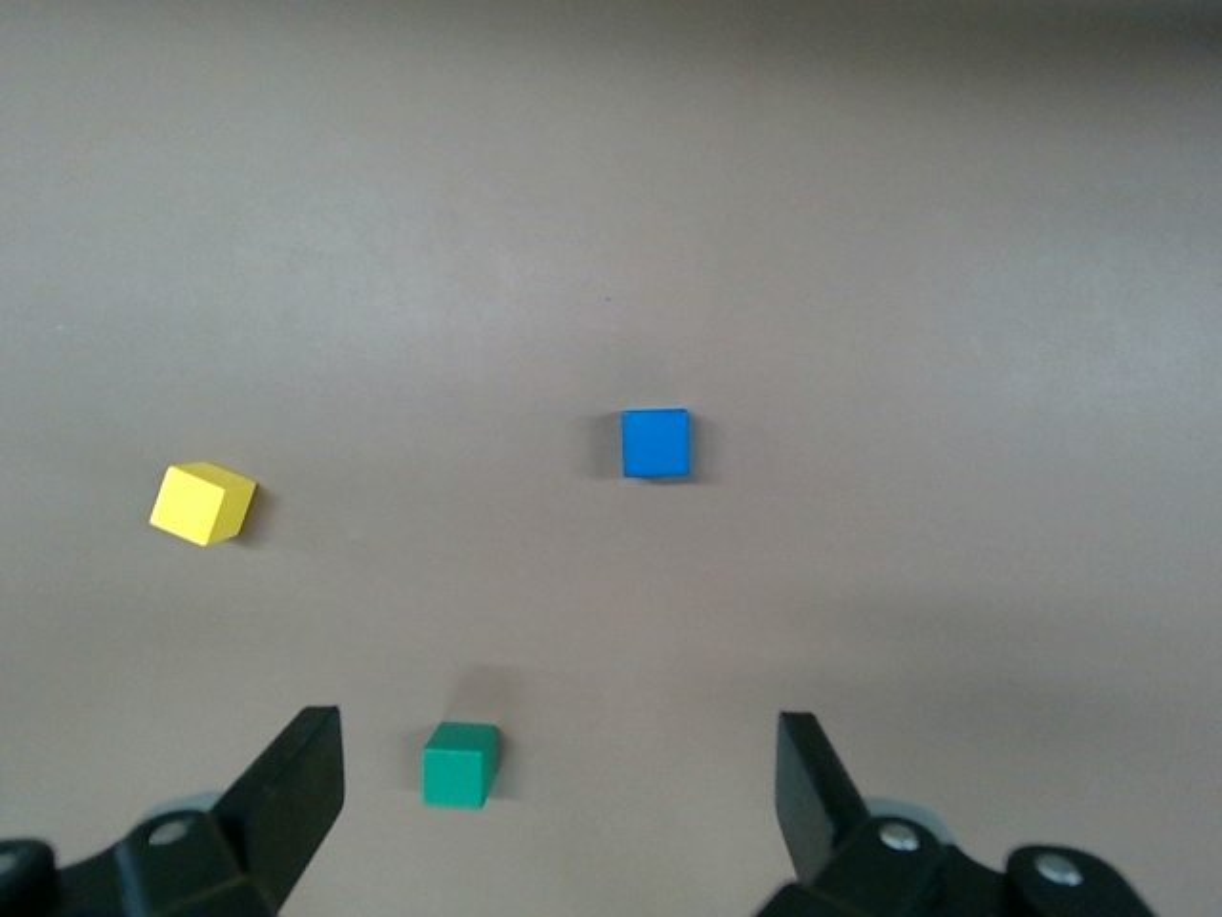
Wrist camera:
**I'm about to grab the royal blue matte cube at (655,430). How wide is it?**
approximately 0.049 m

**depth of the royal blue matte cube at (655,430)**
approximately 0.549 m

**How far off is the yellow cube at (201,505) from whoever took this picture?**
approximately 0.573 m

